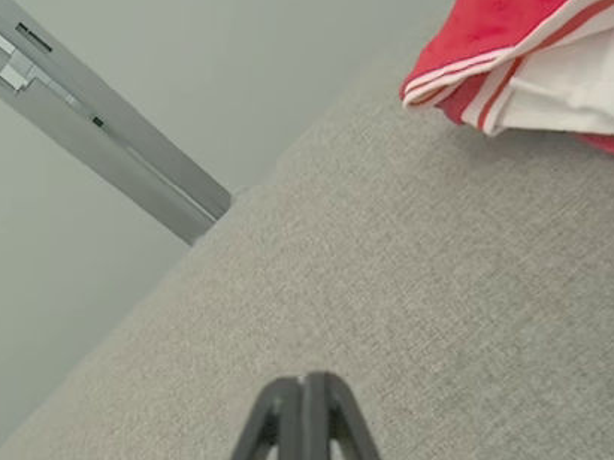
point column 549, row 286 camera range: 21.7 centimeters
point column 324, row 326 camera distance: 27.7 centimeters
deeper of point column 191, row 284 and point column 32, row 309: point column 32, row 309
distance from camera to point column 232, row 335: 31.8 centimeters
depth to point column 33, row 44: 60.8 centimeters
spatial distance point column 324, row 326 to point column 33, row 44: 44.3 centimeters
